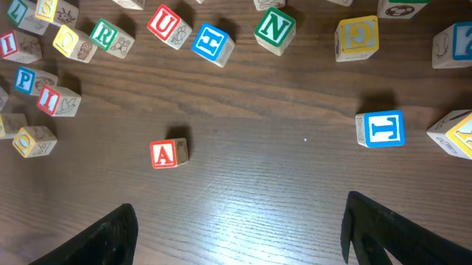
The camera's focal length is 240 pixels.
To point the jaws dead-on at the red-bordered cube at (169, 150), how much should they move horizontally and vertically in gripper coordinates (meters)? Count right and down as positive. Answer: [-0.068, 0.052]
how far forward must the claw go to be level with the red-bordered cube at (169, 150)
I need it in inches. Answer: 5.8
